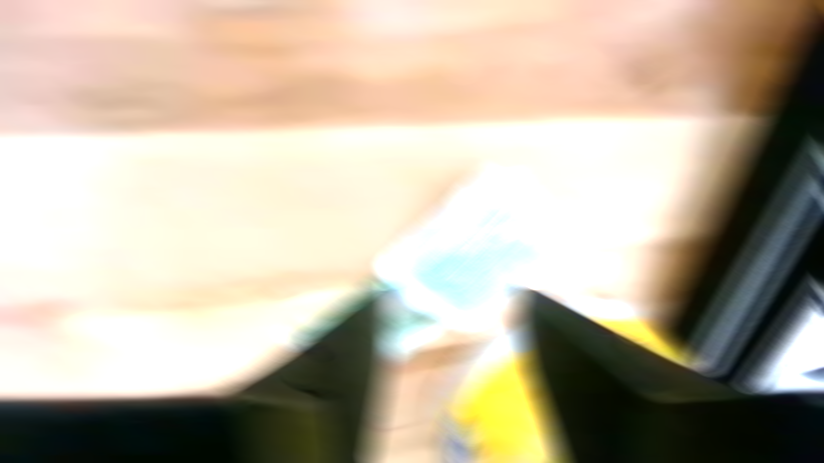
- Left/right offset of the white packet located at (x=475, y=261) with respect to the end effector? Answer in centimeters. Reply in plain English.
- 1.0 cm to the right.
